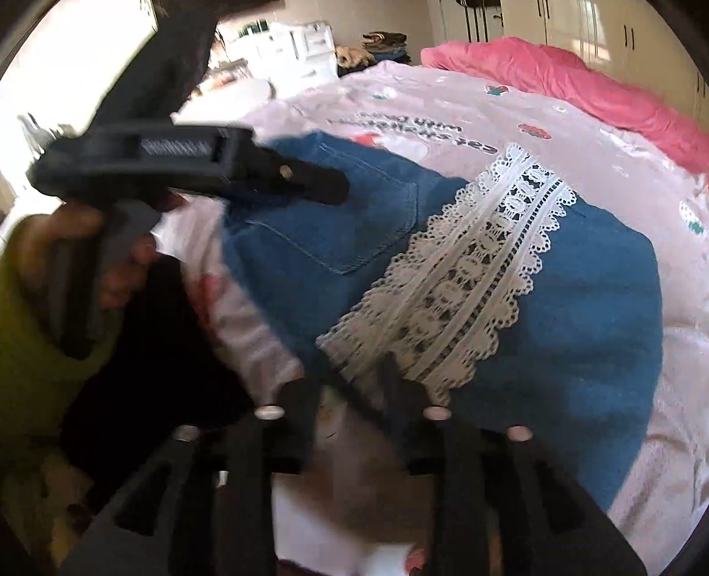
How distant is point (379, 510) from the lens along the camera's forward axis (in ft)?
0.35

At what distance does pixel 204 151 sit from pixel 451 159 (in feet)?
0.84

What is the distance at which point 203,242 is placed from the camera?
24.0cm

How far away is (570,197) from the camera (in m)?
0.15

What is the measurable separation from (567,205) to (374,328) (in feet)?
0.53

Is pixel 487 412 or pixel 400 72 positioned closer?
pixel 487 412

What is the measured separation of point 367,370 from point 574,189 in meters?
0.28

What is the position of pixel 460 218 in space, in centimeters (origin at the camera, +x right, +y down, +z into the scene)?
(6.6, -4.4, 16.0)

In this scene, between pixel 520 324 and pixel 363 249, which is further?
pixel 363 249

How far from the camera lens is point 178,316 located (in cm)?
19.6

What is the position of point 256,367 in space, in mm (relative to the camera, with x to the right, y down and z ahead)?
(-64, 52, 168)

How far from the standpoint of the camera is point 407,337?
0.424 feet

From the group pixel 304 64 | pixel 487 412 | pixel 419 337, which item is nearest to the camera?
pixel 487 412

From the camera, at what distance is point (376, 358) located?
5.07 inches

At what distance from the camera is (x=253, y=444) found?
61 millimetres

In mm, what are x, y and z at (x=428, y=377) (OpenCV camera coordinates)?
(33, 41, 118)

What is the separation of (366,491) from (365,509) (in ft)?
0.04

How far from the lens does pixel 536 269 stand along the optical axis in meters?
0.13

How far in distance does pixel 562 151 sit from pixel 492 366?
13.75 inches

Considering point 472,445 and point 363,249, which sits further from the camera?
point 363,249

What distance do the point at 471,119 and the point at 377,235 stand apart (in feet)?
1.04

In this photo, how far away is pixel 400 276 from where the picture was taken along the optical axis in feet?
0.49

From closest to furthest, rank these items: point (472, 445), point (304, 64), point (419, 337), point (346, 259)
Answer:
point (472, 445), point (419, 337), point (346, 259), point (304, 64)
